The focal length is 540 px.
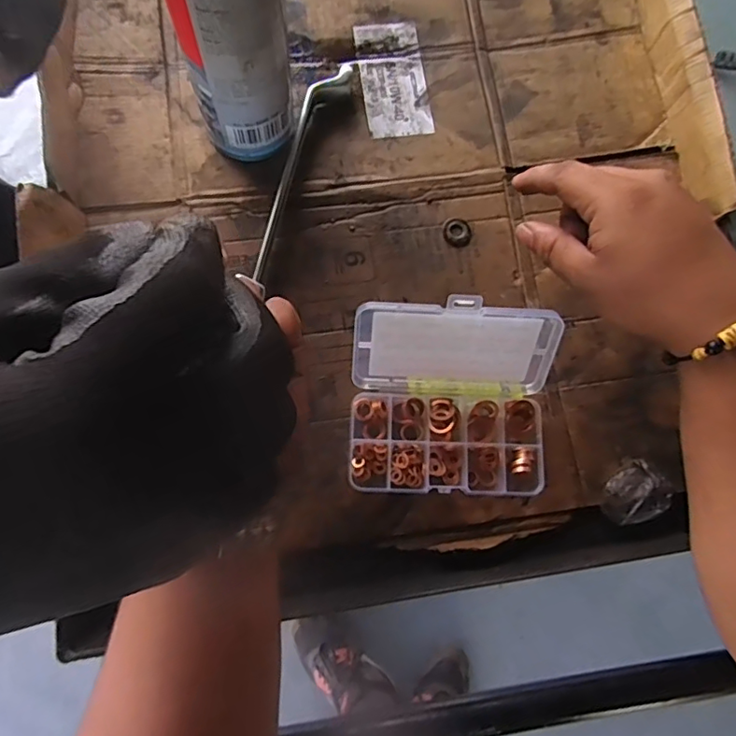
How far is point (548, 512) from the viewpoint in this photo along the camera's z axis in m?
0.366

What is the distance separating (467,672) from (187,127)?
109.3 centimetres

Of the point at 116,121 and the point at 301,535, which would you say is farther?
the point at 116,121

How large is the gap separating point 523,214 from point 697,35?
6.66 inches

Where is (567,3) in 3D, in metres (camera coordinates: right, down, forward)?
(0.161, -0.294, 0.438)

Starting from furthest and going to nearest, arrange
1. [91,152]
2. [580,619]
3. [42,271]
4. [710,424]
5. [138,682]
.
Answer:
[580,619]
[91,152]
[710,424]
[138,682]
[42,271]

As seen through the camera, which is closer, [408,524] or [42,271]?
[42,271]

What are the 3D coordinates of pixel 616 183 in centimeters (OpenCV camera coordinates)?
(13.3, -9.9, 29.0)

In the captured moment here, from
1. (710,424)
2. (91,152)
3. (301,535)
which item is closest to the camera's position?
(710,424)

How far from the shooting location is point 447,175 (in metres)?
0.407

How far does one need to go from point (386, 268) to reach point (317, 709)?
101.2 centimetres

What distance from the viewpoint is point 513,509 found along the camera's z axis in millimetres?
369

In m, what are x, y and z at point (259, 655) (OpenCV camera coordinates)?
(-0.055, 0.146, 0.276)

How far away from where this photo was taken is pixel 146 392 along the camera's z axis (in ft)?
0.428

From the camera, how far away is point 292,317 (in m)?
0.262

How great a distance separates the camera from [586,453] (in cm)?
37.7

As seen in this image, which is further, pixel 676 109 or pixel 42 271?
pixel 676 109

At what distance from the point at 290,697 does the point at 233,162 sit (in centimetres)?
107.3

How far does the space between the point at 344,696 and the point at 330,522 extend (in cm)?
82.1

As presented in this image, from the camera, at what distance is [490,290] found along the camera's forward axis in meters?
0.399

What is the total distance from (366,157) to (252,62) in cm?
11.6

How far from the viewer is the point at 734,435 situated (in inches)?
10.97

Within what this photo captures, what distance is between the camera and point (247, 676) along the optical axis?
27.3cm
